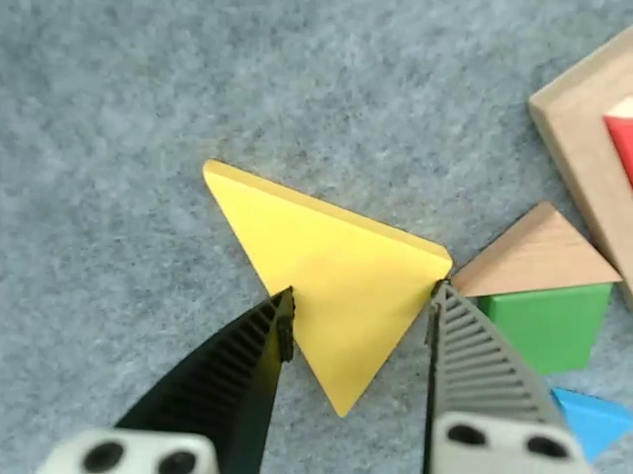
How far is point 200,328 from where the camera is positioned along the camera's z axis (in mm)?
133

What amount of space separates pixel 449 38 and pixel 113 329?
0.12 meters

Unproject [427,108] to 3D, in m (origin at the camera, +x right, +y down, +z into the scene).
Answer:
(0.026, -0.030, 0.104)

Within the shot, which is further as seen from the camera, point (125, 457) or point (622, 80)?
point (622, 80)

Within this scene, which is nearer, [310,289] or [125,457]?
[125,457]

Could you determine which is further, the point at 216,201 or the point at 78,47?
the point at 216,201

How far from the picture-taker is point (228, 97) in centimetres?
9.8

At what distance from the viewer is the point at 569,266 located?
4.74 inches

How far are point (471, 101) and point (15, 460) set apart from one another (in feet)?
0.62

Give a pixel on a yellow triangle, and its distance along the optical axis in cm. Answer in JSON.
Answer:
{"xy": [336, 268], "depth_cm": 12.0}

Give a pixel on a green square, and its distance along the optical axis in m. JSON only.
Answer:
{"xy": [549, 327], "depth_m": 0.132}

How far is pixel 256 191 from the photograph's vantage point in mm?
106

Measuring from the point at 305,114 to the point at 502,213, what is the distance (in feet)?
0.20

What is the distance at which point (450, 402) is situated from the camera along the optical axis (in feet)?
0.27

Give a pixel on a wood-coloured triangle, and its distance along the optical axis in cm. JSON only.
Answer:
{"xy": [539, 259], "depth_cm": 11.8}

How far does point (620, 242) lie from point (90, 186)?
0.14 meters

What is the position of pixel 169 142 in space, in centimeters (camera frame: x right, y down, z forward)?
(-3.3, -2.2, 10.3)

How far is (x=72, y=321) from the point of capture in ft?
0.42

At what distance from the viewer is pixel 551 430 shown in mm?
74

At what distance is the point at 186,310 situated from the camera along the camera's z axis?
5.07 inches
